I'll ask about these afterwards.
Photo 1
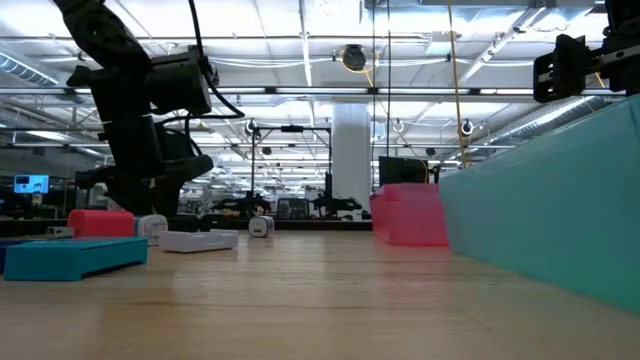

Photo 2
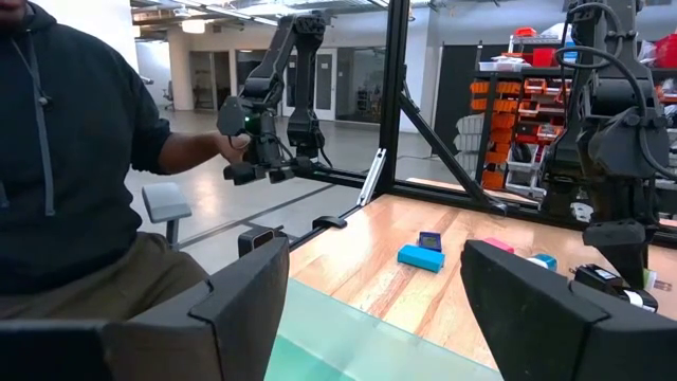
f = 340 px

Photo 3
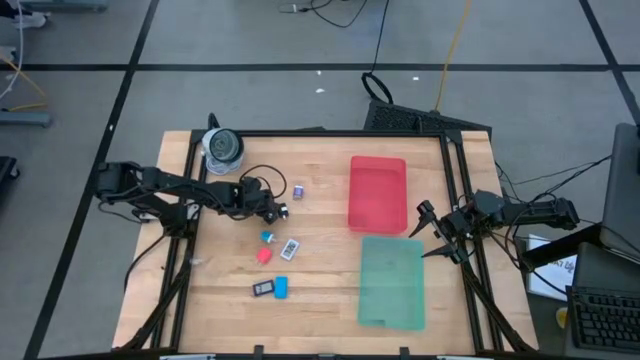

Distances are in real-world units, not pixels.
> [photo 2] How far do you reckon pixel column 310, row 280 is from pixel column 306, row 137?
0.50 metres.
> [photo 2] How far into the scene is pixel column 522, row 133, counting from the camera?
2.29 metres.
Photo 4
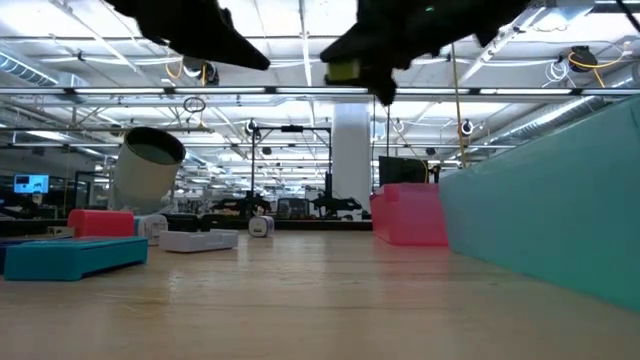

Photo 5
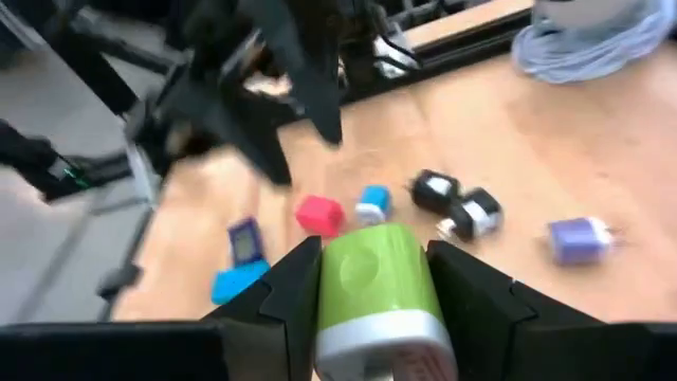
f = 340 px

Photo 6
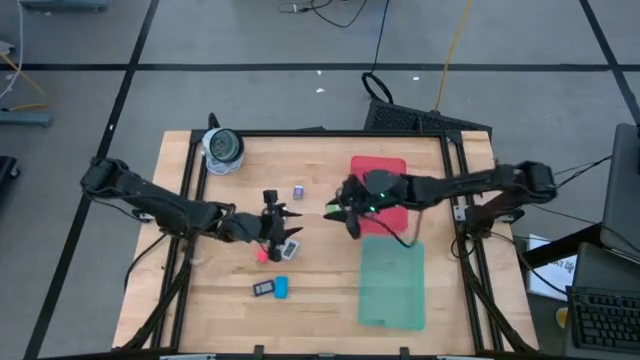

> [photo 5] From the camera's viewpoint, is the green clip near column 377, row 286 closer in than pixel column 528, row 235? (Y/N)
Y.
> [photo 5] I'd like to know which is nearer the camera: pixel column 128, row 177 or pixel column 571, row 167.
Pixel column 571, row 167.
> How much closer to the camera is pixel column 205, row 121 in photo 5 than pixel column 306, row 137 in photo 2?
0.70 metres.
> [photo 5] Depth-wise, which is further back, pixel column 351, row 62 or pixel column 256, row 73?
Pixel column 351, row 62.
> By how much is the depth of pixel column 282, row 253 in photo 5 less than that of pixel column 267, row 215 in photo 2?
2.46 metres.
